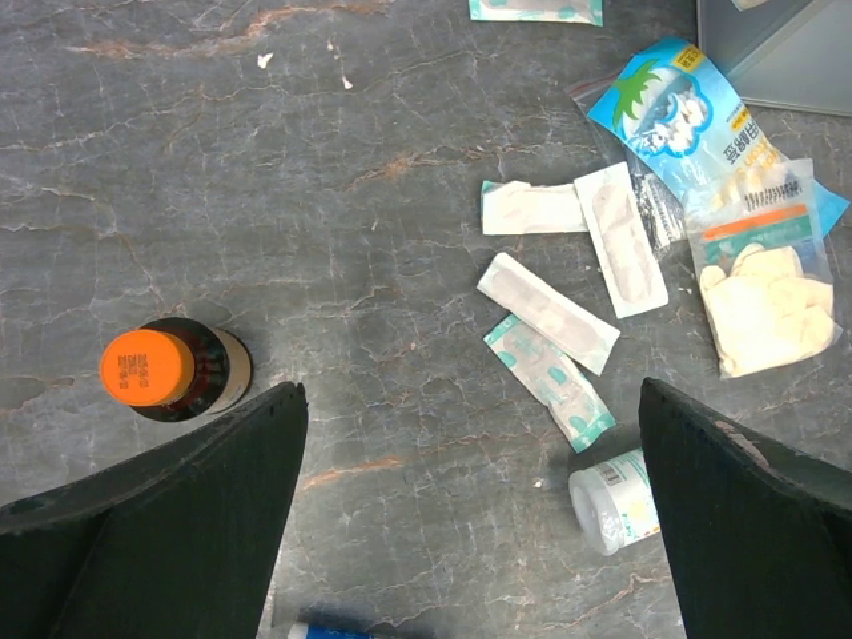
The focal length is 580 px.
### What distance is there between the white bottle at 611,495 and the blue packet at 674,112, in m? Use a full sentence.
The white bottle at 611,495 and the blue packet at 674,112 are 0.221 metres apart.

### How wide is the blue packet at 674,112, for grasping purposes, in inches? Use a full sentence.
Side to side, the width of the blue packet at 674,112 is about 3.6 inches.

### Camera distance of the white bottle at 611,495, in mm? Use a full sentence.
The range from the camera to the white bottle at 611,495 is 295 millimetres.

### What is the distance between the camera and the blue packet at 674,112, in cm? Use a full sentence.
The blue packet at 674,112 appears at a camera distance of 33.6 centimetres.

